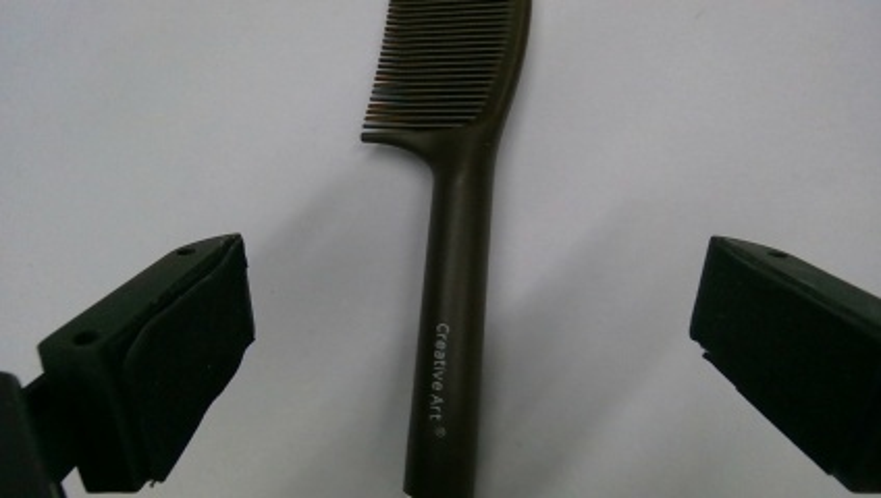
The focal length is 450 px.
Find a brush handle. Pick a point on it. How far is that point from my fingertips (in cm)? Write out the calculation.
Where the fingertips would meet: pixel (480, 257), depth ≈ 11.2 cm
Brush handle: pixel (441, 447), depth ≈ 11.7 cm
Forward = object depth − fingertip depth = 11.7 − 11.2 = 0.5 cm
Right of the fingertips ≈ -1.0 cm
Down from the fingertips ≈ 4.9 cm
Total distance = √(forward² + right² + down²) = √(0.5² + (-1.0)² + 4.9²) = 5.0 cm
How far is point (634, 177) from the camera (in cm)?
14.4
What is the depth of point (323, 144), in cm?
15.5
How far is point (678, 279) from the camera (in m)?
0.137
